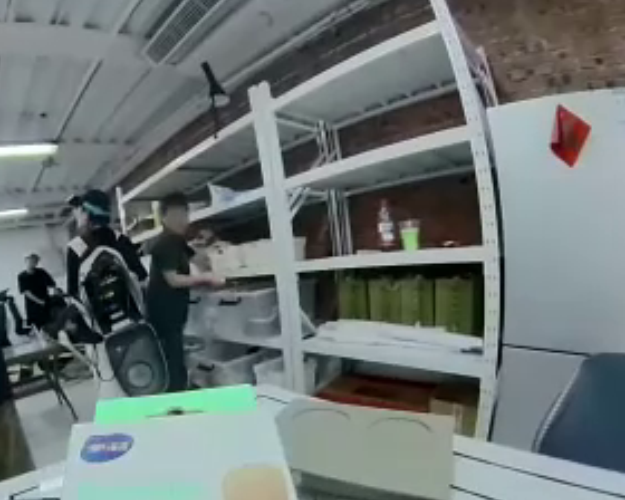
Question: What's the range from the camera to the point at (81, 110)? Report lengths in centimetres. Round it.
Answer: 288

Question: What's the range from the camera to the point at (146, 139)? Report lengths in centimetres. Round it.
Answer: 363

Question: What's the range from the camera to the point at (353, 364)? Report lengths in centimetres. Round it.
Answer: 222

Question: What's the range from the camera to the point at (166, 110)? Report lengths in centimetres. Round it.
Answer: 340

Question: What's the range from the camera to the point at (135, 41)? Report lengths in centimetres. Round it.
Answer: 215

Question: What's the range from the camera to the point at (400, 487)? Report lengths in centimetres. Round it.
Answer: 29

